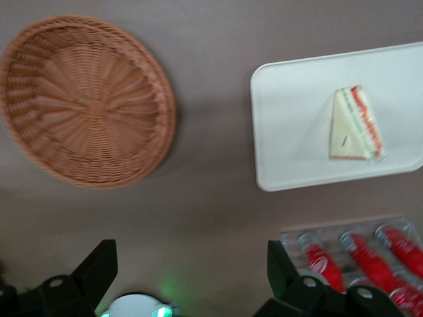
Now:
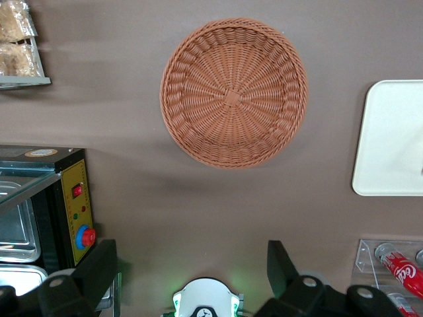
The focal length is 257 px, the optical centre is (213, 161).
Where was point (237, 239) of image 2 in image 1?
[153, 252]
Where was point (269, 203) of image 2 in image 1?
[176, 211]
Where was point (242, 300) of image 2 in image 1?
[177, 307]
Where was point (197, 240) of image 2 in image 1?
hidden
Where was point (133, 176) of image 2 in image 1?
[18, 205]
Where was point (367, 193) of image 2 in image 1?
[277, 187]
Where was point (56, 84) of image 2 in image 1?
out of view
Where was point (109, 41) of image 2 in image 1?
out of view
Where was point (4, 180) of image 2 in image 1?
out of view
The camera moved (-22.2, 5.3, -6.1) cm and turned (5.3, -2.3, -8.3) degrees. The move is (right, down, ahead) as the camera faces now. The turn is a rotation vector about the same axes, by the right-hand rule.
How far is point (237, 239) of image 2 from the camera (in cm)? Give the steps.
Same point in image 1: (153, 252)
Lens distortion: small
Corrected for the turn = (153, 252) rotated by (-5.3, 2.3, 8.3) degrees = (147, 269)
Shift in x = 147 - 237 = -90 px
Pixels from centre = 147 - 213 = -66 px
Depth = (focal length * move right - pixels from centre * move ahead) / shift = (257 * (-22.2) - (-66) * (-6.1)) / (-90) = (-5705.4 - 402.6) / (-90) = -6108 / (-90) = 67.9 cm
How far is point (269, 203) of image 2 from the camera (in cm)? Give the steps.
Same point in image 1: (176, 211)
Lens distortion: small
Corrected for the turn = (176, 211) rotated by (-5.3, 2.3, 8.3) degrees = (177, 230)
Shift in x = 177 - 269 = -92 px
Pixels from centre = 177 - 213 = -36 px
Depth = (focal length * move right - pixels from centre * move ahead) / shift = (257 * (-22.2) - (-36) * (-6.1)) / (-92) = (-5705.4 - 219.6) / (-92) = -5925 / (-92) = 64.4 cm
